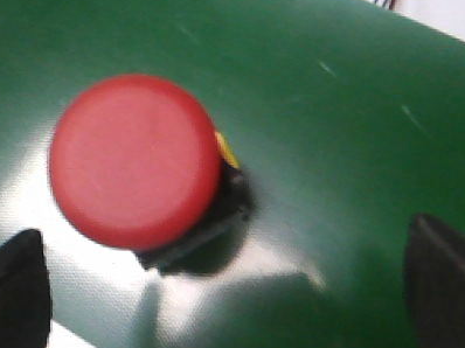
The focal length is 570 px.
which way from the red button located at <134, 151> is the gripper in the image, left or right?
a. left b. right
b.
In which vertical direction, as seen in the image, should the gripper move to get farther from the red button located at <134, 151>?
a. down b. up
a.
